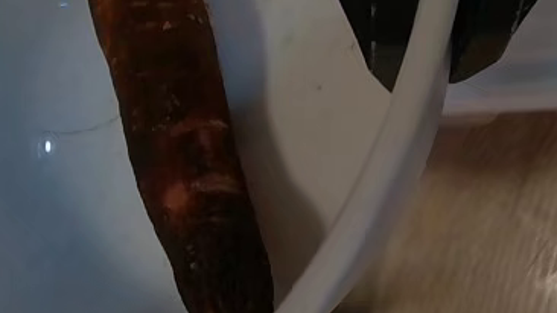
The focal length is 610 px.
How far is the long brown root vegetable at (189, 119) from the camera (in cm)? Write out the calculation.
Actual size ≈ 2.2 cm
Opposite edges: (125, 137), (228, 109)
Size in the image = √((228 - 125)² + (137 - 109)²) = 107 px
Depth = focal length × actual size / size in the image = 610 × 2.2 / 107 = 12.5 cm
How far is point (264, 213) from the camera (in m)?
0.131
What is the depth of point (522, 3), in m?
0.075
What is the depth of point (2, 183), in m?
0.163
